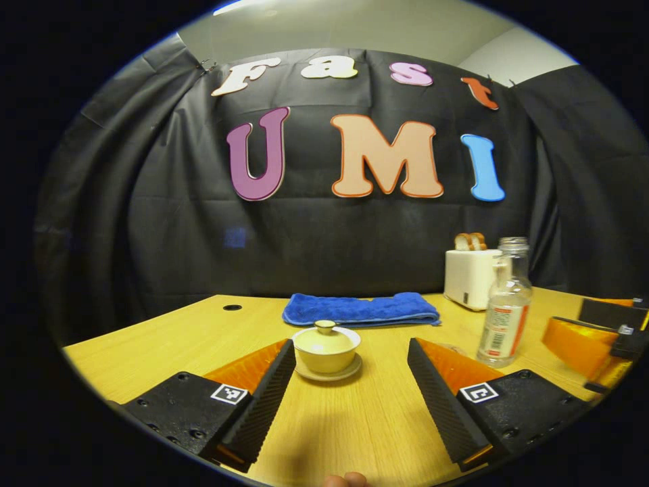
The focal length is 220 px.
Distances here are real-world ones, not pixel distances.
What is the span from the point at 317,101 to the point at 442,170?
482mm

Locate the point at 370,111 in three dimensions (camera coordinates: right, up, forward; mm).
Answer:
(132, 481, 563)

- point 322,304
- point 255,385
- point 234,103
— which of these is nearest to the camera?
point 255,385

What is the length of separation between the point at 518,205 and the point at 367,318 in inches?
27.73

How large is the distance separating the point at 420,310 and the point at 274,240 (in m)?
0.446

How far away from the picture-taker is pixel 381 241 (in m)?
0.588

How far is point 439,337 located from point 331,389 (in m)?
0.223

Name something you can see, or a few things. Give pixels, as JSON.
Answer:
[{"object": "table", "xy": [351, 432]}]

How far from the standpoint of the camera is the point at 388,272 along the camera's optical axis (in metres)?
0.597

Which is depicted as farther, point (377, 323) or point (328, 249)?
point (328, 249)

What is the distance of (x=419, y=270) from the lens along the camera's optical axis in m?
0.583

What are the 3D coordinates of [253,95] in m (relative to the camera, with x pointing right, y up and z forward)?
(-0.291, 0.627, 0.597)

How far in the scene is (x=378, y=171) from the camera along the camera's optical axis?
21.94 inches

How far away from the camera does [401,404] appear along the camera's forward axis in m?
0.149

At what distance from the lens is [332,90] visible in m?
0.572

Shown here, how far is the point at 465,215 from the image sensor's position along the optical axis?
0.556 metres

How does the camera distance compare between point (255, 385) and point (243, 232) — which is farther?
point (243, 232)

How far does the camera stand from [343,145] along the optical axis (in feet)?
1.809
